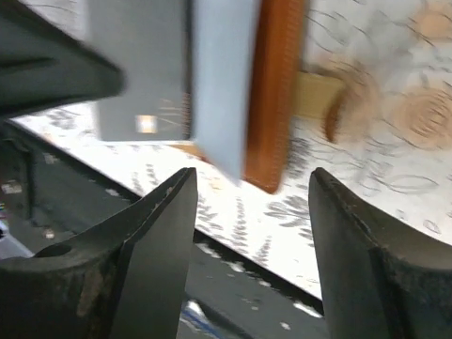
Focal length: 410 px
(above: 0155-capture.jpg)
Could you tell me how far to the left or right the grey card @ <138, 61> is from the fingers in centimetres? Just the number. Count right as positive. -6.2
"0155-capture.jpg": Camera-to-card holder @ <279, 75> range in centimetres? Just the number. 19.2
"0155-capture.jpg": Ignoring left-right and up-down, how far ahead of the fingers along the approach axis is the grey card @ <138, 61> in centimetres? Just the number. 8.7
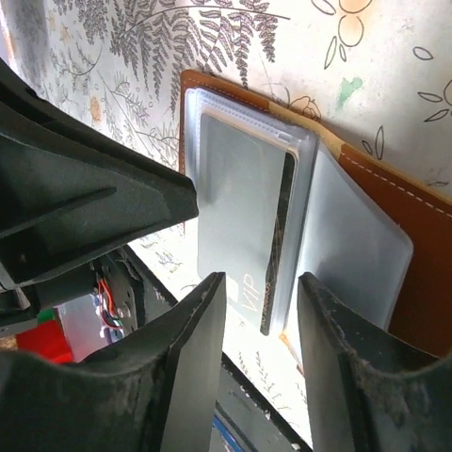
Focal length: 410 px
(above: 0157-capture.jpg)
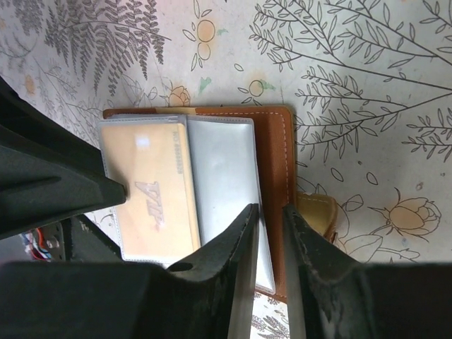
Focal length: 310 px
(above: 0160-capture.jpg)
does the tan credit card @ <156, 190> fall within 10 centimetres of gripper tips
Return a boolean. true
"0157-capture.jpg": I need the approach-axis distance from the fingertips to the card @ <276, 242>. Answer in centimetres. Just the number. 1.9
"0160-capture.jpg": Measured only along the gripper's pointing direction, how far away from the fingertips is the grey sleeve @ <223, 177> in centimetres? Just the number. 2.2
